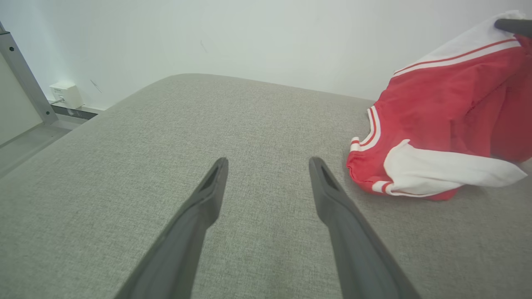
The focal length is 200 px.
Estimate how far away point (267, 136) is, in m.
0.265
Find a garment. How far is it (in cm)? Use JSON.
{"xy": [447, 114], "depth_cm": 24.9}
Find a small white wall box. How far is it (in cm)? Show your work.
Location: (65, 90)
Edges: (61, 81), (72, 108)
Apparent span = sqrt((72 - 61)**2 + (108 - 81)**2) = 29 px
True span ~ 11.2 cm
Depth = focal length * true span / apparent span = 200 * 11.2 / 29 = 77.2 cm
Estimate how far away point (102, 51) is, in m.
0.652
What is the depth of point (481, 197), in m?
0.214
